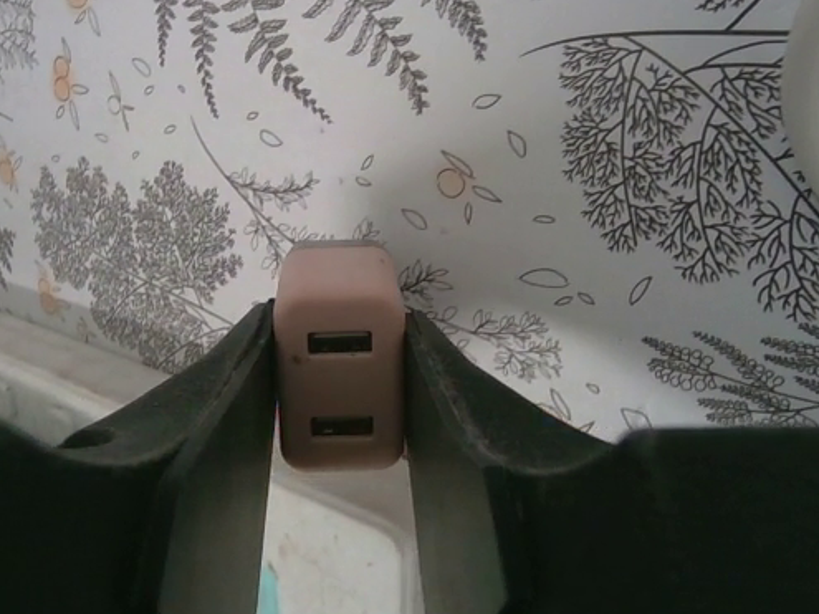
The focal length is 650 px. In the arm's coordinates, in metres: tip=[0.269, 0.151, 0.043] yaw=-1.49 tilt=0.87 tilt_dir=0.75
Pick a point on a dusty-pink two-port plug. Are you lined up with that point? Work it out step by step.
Dusty-pink two-port plug: pixel (340, 374)
Spot straight below the gripper: (410, 289)
Gap right in the image ~ 0.014 m, ignoring height (the point only appears left of the landing spot because of the viewpoint)
Gap up in the image ~ -0.003 m
Image right, in the arm's axes = (cos(yaw), sin(yaw)) = (cos(-1.49), sin(-1.49)) = (0.081, -0.997)
Image up, in the arm's axes = (-sin(yaw), cos(yaw)) = (0.997, 0.081)
Move = gap right * image right + gap up * image up = 0.014 * (0.081, -0.997) + (-0.003) * (0.997, 0.081) = (-0.002, -0.014) m
Goal = tip + move = (0.269, 0.151) + (-0.002, -0.014) = (0.267, 0.137) m
Distance to move = sqrt((-0.002)**2 + (-0.014)**2) = 0.014 m
Lined up (within 0.02 m)? 0.014 < 0.02, so yes
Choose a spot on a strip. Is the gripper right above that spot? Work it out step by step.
Strip: pixel (330, 548)
Spot straight below the gripper: (410, 289)
Gap right in the image ~ -0.005 m
Gap up in the image ~ -0.065 m
Image right, in the arm's axes = (cos(yaw), sin(yaw)) = (cos(-1.49), sin(-1.49)) = (0.081, -0.997)
Image up, in the arm's axes = (-sin(yaw), cos(yaw)) = (0.997, 0.081)
Move = gap right * image right + gap up * image up = -0.005 * (0.081, -0.997) + (-0.065) * (0.997, 0.081) = (-0.065, 0.000) m
Goal = tip + move = (0.269, 0.151) + (-0.065, 0.000) = (0.204, 0.151) m
Distance to move = sqrt((-0.065)**2 + 0.000**2) = 0.065 m
Lined up (within 0.02 m)? 0.065 >= 0.02, so no
